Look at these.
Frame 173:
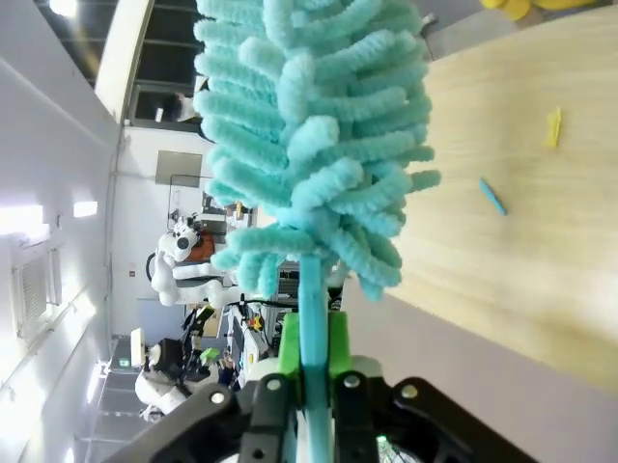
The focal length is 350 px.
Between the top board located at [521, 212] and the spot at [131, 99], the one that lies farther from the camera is the spot at [131, 99].
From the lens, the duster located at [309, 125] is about 0.10 m away.
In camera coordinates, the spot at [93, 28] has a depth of 4.32 m.
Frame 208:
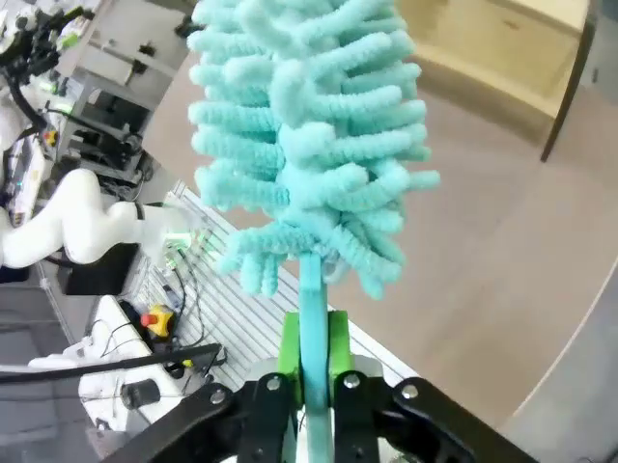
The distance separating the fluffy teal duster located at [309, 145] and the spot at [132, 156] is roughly 2.56 m.
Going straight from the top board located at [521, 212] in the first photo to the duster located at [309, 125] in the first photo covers 0.15 m.
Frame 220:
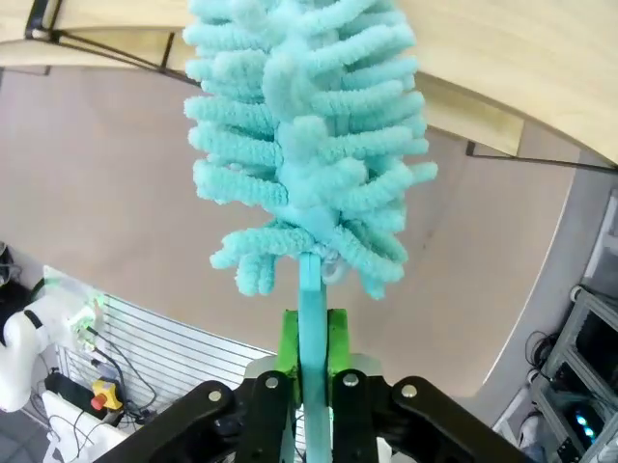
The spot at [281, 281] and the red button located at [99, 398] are 0.74 m apart.
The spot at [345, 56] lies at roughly 0.10 m from the camera.
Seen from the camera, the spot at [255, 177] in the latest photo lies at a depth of 0.12 m.
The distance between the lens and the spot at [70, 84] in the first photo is 2.63 m.
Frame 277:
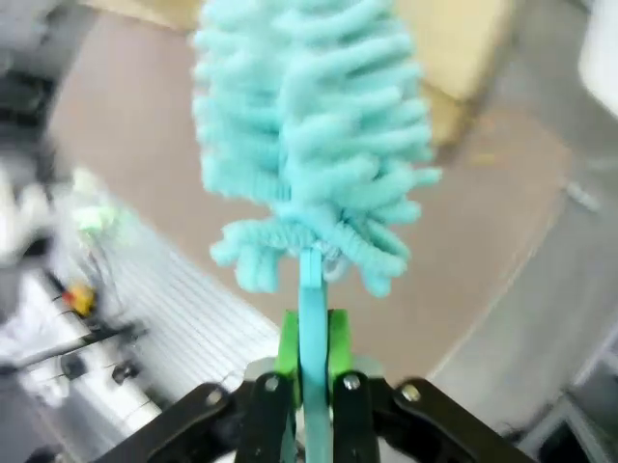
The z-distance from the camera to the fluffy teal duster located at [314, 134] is 0.10 m.
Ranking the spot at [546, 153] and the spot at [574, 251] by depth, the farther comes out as the spot at [574, 251].
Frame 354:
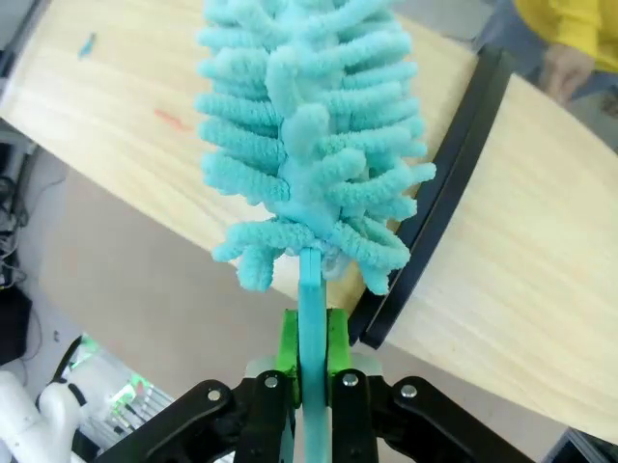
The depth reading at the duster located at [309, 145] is 0.10 m.
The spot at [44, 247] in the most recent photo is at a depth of 1.65 m.
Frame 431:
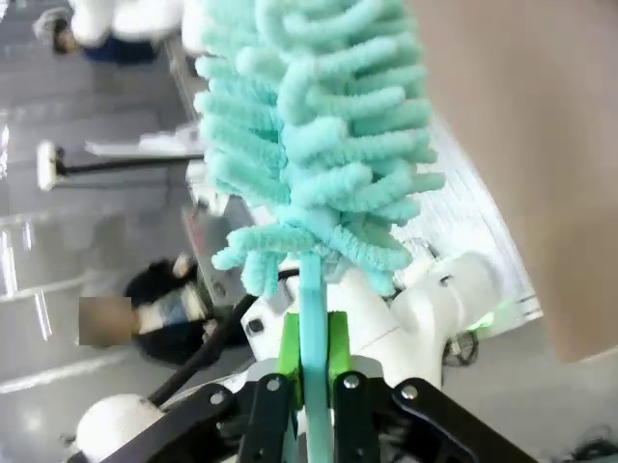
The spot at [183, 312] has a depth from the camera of 1.68 m.
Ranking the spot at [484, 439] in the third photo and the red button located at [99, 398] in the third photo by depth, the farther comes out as the red button located at [99, 398] in the third photo.
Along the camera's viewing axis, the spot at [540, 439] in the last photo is 1.15 m out.
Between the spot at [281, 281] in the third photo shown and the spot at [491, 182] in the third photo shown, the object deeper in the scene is the spot at [281, 281] in the third photo shown.
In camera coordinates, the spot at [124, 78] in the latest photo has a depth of 3.45 m.
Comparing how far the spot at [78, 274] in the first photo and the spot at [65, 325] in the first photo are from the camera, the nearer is the spot at [65, 325] in the first photo.
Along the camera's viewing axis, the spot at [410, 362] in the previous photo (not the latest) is 0.55 m out.
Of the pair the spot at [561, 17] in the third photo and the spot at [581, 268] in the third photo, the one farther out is the spot at [581, 268] in the third photo.
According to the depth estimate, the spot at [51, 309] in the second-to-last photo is 1.68 m from the camera.
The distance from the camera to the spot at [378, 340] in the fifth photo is 0.19 m.
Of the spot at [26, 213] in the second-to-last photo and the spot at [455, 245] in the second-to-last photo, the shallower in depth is the spot at [455, 245] in the second-to-last photo.
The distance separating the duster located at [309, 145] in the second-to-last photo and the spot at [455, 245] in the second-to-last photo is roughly 0.13 m.
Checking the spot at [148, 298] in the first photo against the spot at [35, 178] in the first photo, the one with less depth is the spot at [35, 178] in the first photo.
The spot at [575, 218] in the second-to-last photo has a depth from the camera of 0.19 m.
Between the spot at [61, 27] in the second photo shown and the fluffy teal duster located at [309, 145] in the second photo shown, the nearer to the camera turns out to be the fluffy teal duster located at [309, 145] in the second photo shown.
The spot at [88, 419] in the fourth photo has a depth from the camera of 0.95 m.
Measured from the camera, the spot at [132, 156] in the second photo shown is 2.25 m away.
